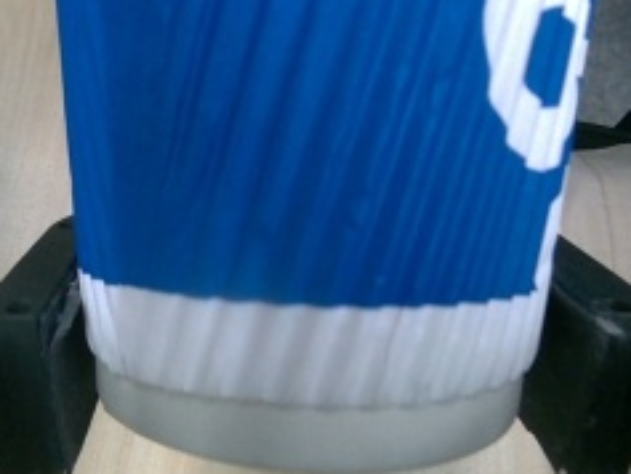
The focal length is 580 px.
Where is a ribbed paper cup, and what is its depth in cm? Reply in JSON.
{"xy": [326, 43], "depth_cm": 5.1}
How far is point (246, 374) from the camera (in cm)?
5.8
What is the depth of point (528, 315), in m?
0.064
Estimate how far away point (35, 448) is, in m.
0.071
